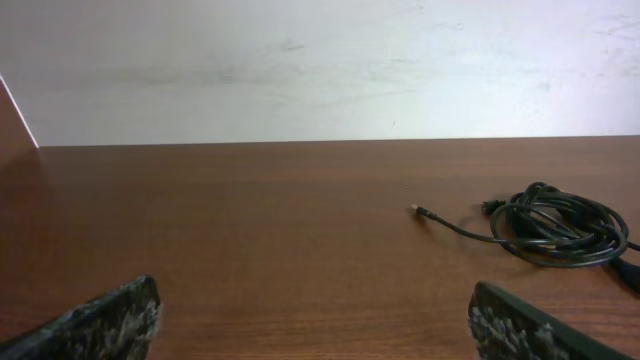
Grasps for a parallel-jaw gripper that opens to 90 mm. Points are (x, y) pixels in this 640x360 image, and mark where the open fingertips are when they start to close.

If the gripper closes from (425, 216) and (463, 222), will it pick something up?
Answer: No

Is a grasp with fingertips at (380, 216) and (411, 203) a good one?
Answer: No

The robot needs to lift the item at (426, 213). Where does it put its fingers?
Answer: [[420, 232], [460, 225]]

